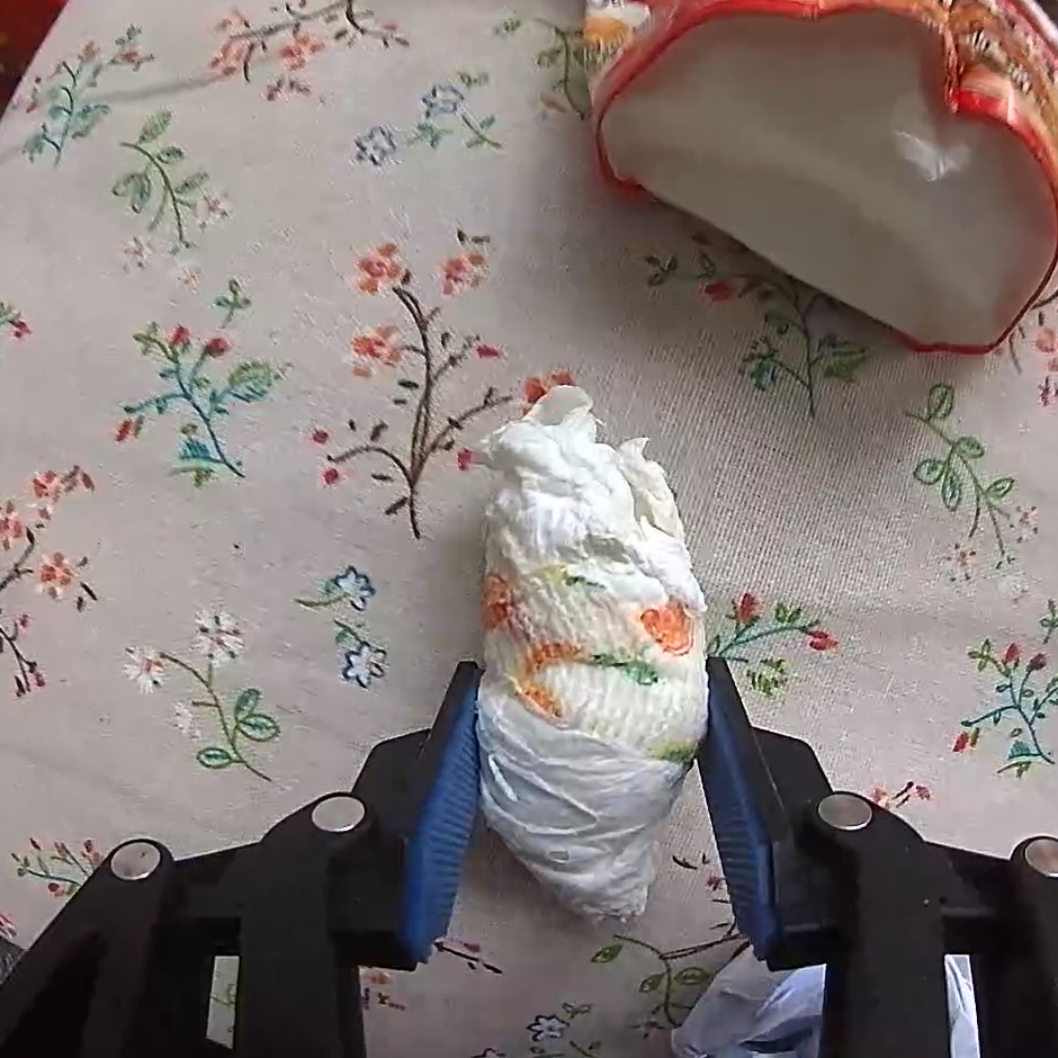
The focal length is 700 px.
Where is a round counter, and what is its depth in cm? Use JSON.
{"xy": [179, 332], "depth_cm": 12.8}
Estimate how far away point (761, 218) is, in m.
0.117
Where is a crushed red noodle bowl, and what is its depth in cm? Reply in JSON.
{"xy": [843, 141], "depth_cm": 9.4}
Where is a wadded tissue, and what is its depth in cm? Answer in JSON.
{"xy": [595, 658], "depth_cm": 9.2}
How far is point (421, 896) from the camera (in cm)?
6.7
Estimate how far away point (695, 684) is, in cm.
9.7
